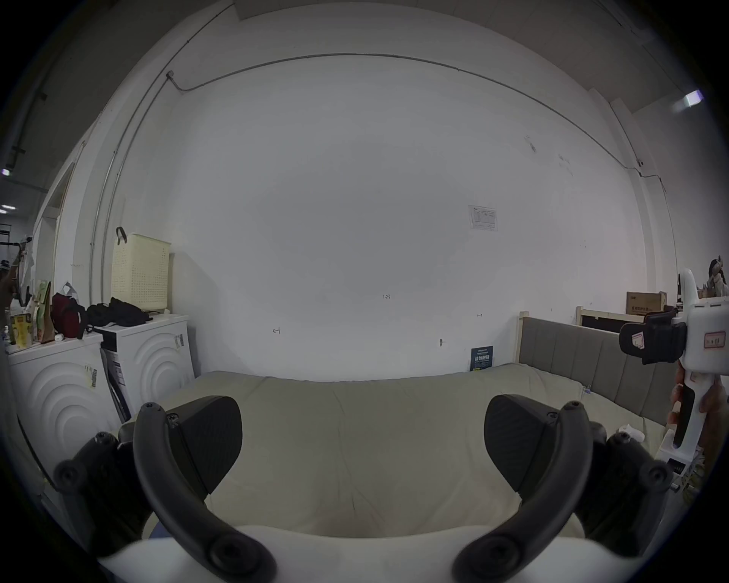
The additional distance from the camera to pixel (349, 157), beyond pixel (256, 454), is 26.9 in.
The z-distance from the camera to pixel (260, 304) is 46.2 in.
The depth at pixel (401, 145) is 46.4 in.
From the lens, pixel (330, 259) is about 46.6 in away.
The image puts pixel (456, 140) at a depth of 46.9 in.
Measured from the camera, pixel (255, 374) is 46.4 in away.
